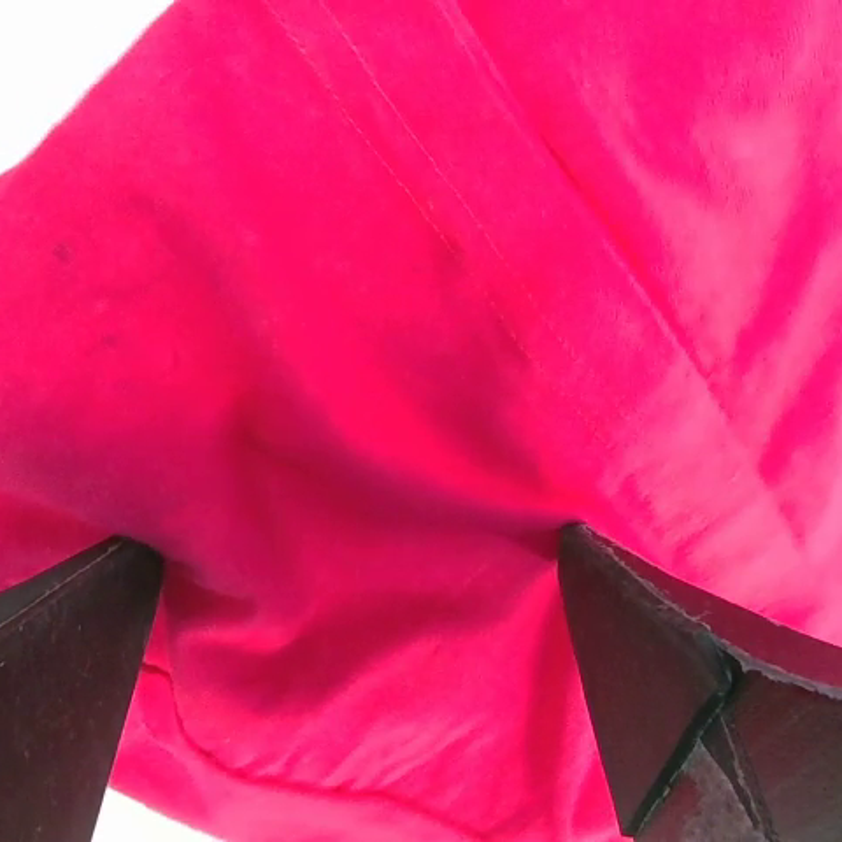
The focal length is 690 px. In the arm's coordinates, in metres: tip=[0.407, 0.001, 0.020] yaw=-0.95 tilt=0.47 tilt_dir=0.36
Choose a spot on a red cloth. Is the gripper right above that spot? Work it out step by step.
Red cloth: pixel (367, 293)
Spot straight below the gripper: (357, 539)
Offset right in the picture ≈ 0.003 m
Offset up in the picture ≈ 0.053 m
Picture right, in the arm's axes = (cos(yaw), sin(yaw)) = (cos(-0.95), sin(-0.95)) = (0.582, -0.813)
Picture up, in the arm's axes = (-sin(yaw), cos(yaw)) = (0.813, 0.582)
Move = offset right * picture right + offset up * picture up = 0.003 * (0.582, -0.813) + 0.053 * (0.813, 0.582) = (0.045, 0.028) m
Goal = tip + move = (0.407, 0.001) + (0.045, 0.028) = (0.452, 0.029) m
Distance to move = sqrt(0.045^2 + 0.028^2) = 0.053 m
Lined up (within 0.02 m)? 0.053 >= 0.02, so no
